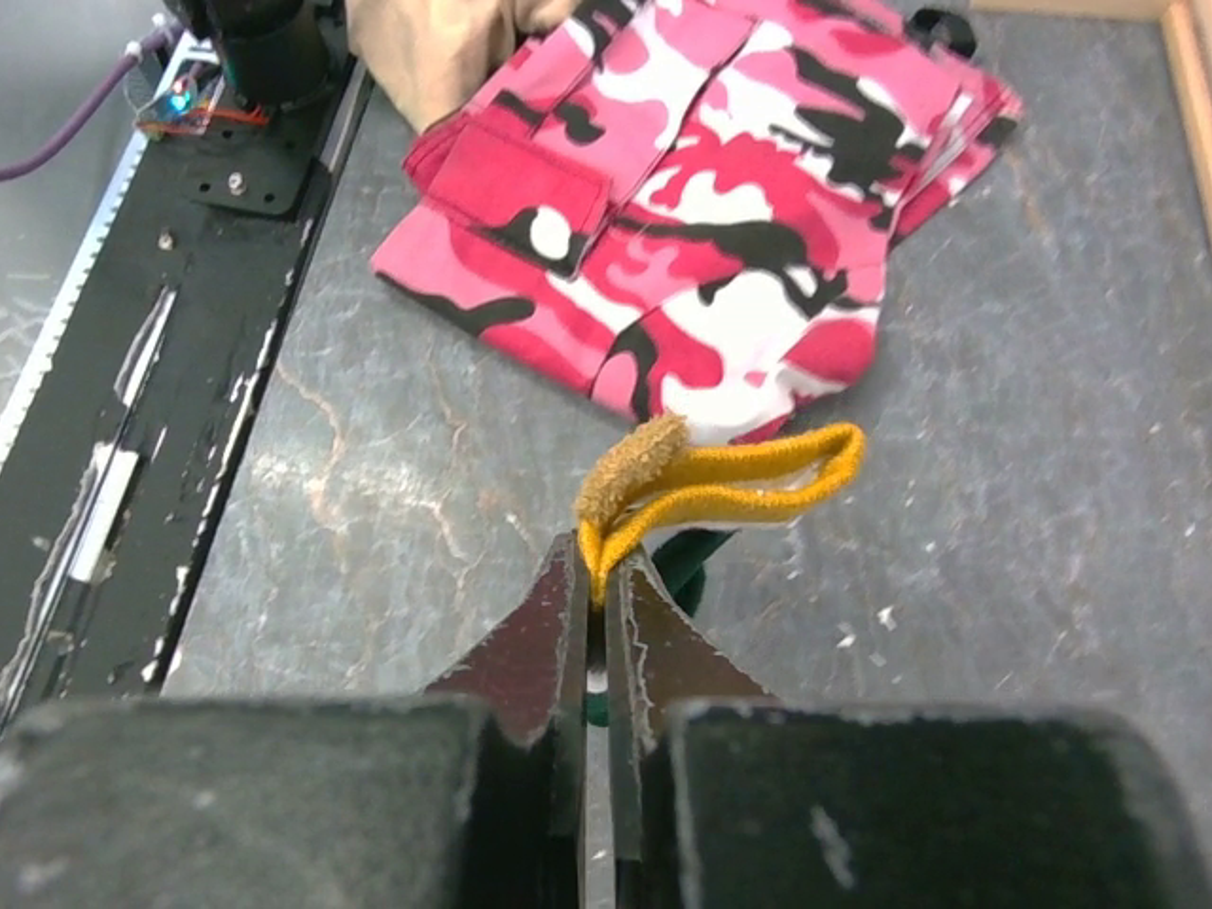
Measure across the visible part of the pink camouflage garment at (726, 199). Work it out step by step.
Actual size ≈ 25.7 cm
Edges: (505, 65), (881, 293)
Size in pixels = √((881 - 505)² + (293 - 65)²) = 440 px
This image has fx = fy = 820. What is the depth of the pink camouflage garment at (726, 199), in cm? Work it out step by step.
Distance from the camera = focal length · actual size / size in pixels = 820 · 25.7 / 440 = 47.9 cm
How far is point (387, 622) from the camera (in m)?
0.413
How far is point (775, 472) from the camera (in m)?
0.146
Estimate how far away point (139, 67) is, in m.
0.522
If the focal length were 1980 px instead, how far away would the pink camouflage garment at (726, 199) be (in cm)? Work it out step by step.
Distance from the camera = focal length · actual size / size in pixels = 1980 · 25.7 / 440 = 115.7 cm
